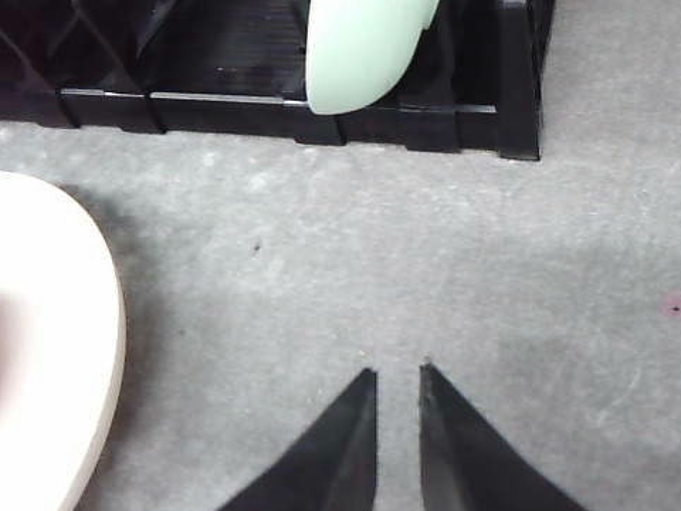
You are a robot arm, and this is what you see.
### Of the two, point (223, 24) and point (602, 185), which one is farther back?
point (223, 24)

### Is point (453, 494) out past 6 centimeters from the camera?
yes

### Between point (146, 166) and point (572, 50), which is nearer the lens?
point (572, 50)

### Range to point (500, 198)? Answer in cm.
24.2

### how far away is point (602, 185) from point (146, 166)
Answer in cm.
20.2

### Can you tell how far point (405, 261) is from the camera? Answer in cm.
24.2

